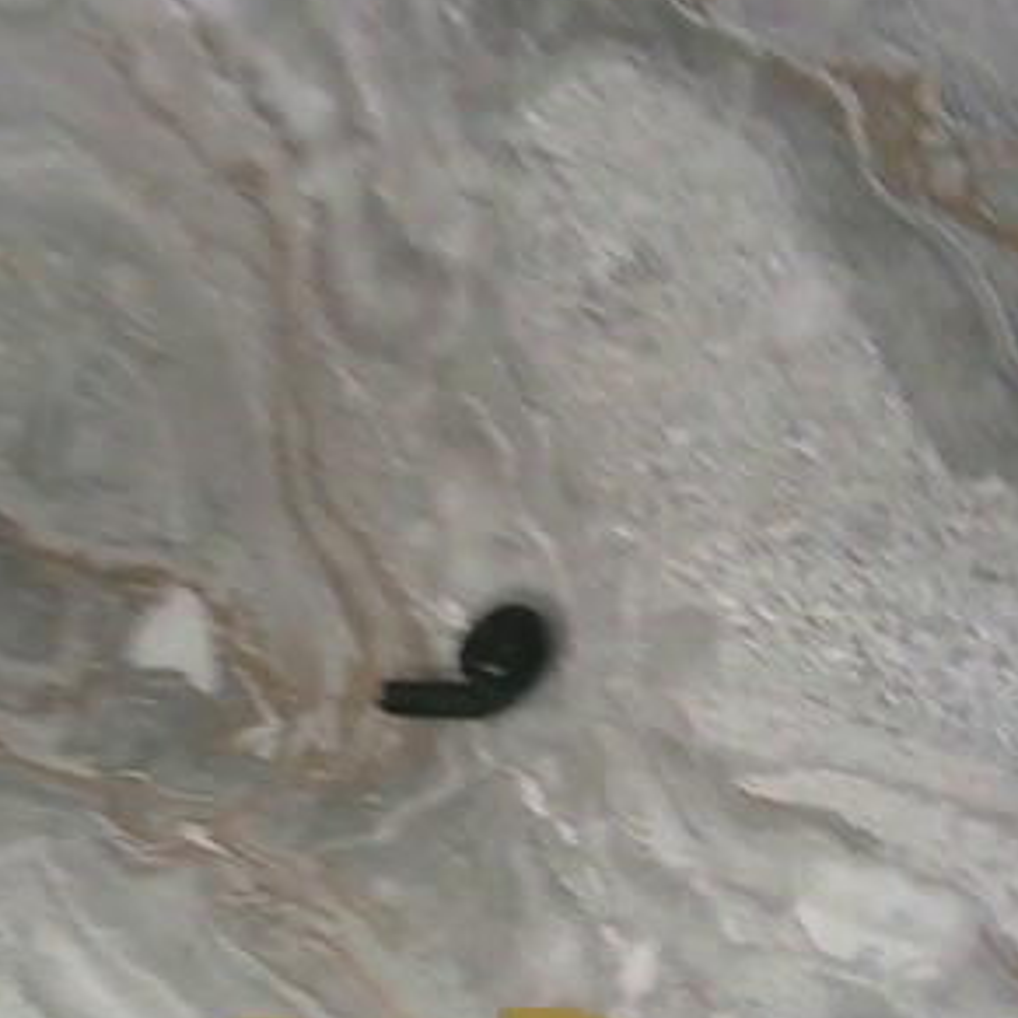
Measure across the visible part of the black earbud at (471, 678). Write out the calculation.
Physical span: about 2.8 cm
Edges: (415, 718), (550, 624)
Span in the image = sqrt((550 - 415)^2 + (718 - 624)^2) = 165 px
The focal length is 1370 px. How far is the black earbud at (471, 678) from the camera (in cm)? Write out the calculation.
Depth = focal length * physical span / span in the image = 1370 * 2.8 / 165 = 23.2 cm
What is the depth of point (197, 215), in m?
0.274
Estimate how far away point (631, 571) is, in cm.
22.2
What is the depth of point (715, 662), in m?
0.213
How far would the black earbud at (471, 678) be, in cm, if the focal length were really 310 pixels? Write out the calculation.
Depth = focal length * physical span / span in the image = 310 * 2.8 / 165 = 5.3 cm
